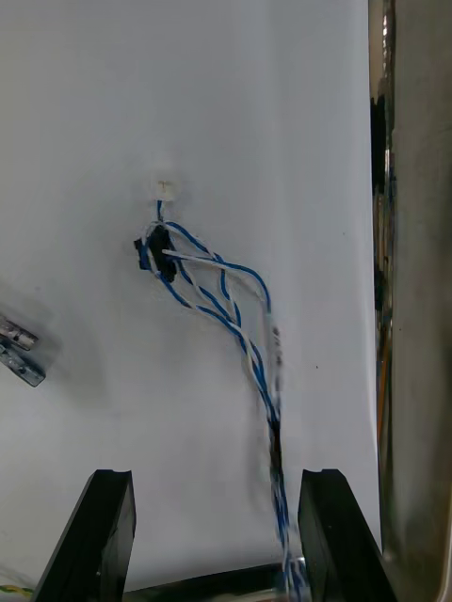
What's the camera depth reading for pixel (139,131), in m? Digits only. 0.10
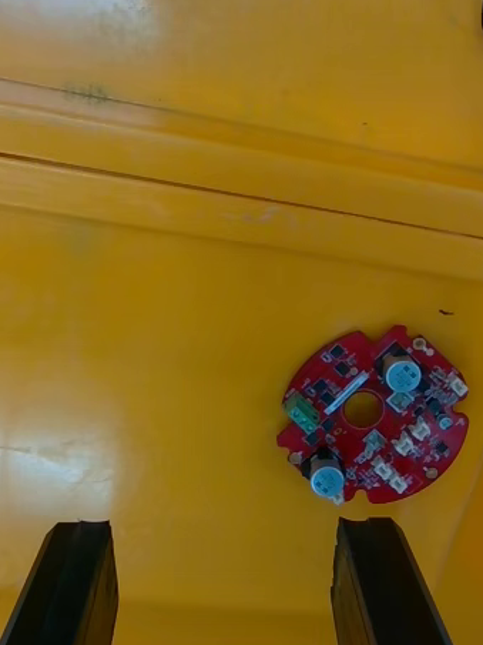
What's the camera depth reading for pixel (298,163), in m? Digits only. 0.18
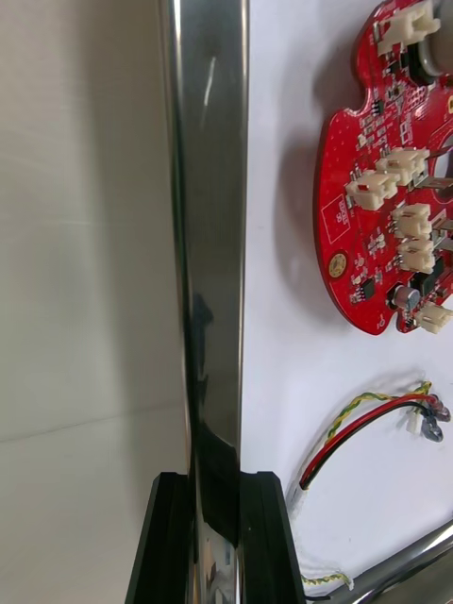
What's the camera depth reading for pixel (98,404), in m? Digits only. 0.13
